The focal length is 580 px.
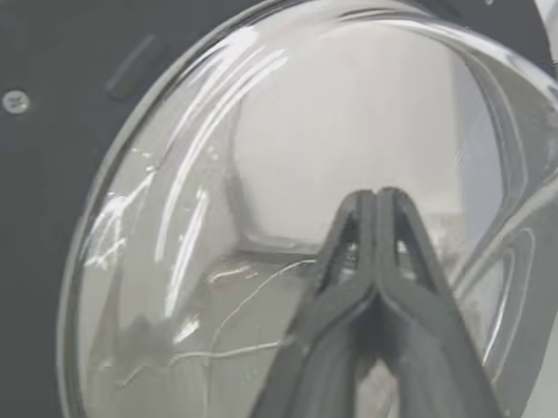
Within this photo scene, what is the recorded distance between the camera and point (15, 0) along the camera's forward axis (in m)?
0.192

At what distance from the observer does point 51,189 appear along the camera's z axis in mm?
206

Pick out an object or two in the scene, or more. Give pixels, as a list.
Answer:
- bowl (226, 141)

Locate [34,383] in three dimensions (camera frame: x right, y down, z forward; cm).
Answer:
(-8.0, 5.8, 21.3)

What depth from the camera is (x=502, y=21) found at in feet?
1.123

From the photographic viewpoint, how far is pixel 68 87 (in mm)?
204

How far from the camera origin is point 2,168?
197 millimetres

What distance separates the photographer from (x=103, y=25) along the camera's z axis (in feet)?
0.675

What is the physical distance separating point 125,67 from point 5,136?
4.5 cm

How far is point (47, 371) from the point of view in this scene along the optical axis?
0.701 ft

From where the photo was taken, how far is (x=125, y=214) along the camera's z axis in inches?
8.55

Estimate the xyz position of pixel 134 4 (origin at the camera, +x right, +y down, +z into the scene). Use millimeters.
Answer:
(-50, -72, 210)
